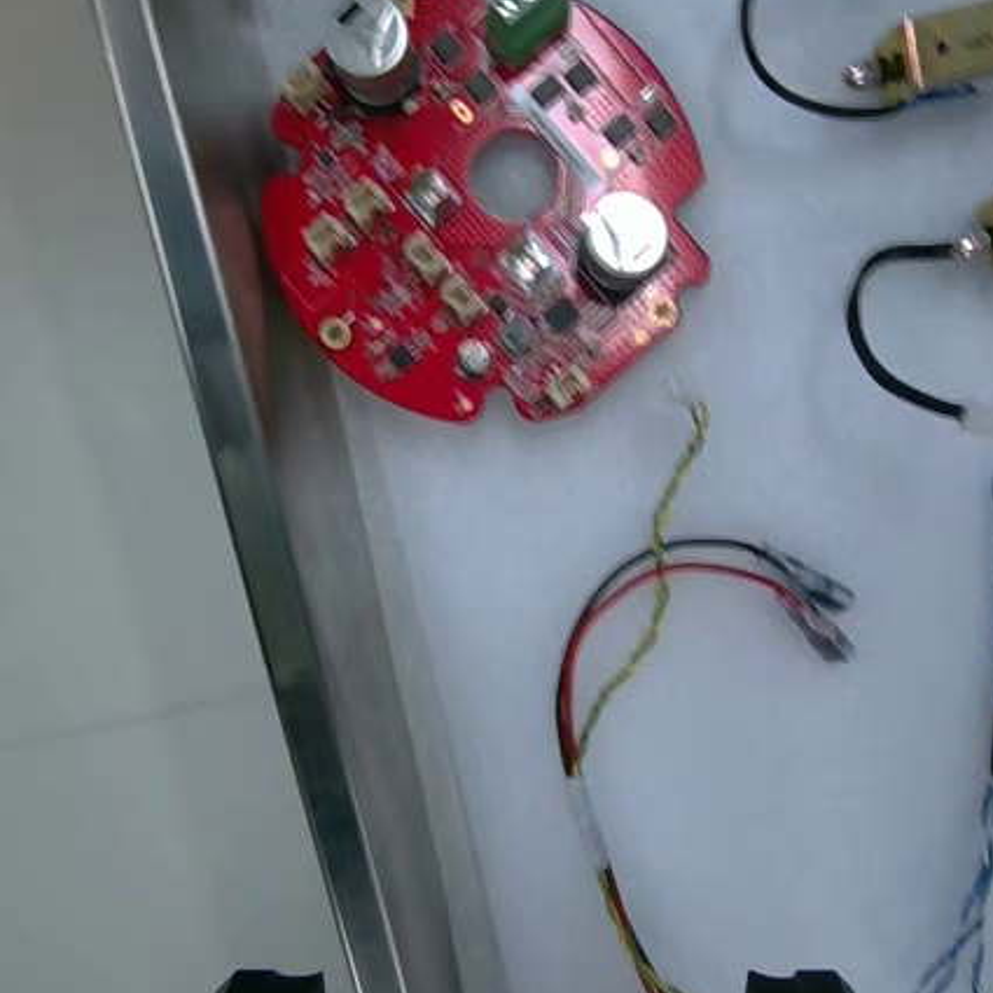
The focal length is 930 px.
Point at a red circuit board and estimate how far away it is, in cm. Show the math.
Location: (363, 300)
Endpoints: (321, 344), (648, 58)
Size in the image = sqrt((648 - 321)^2 + (344 - 58)^2) = 434 px
Actual size: about 9.1 cm
Depth = focal length * actual size / size in the image = 930 * 9.1 / 434 = 19.5 cm
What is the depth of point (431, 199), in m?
0.192
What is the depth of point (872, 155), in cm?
19.4
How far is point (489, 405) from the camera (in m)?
0.207
